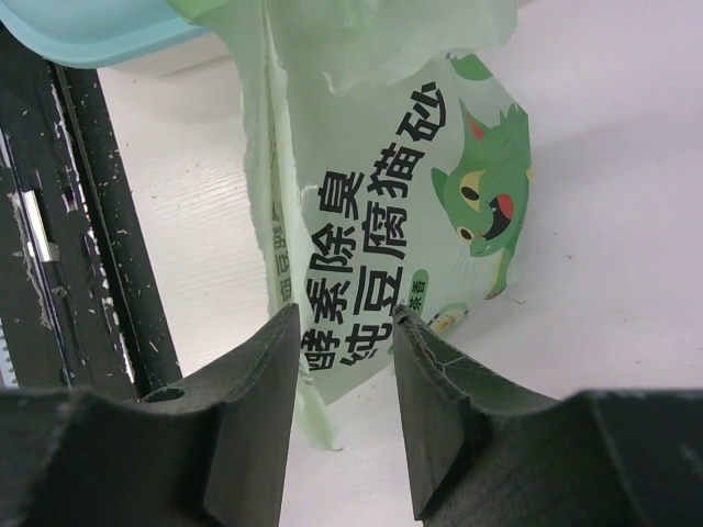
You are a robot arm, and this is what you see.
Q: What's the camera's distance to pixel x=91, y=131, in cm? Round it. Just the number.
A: 40
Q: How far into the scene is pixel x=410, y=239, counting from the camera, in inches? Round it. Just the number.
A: 9
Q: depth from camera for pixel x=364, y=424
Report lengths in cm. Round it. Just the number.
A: 38
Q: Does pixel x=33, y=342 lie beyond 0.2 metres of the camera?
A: yes
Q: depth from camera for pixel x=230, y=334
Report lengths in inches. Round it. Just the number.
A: 15
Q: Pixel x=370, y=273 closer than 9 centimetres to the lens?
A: no
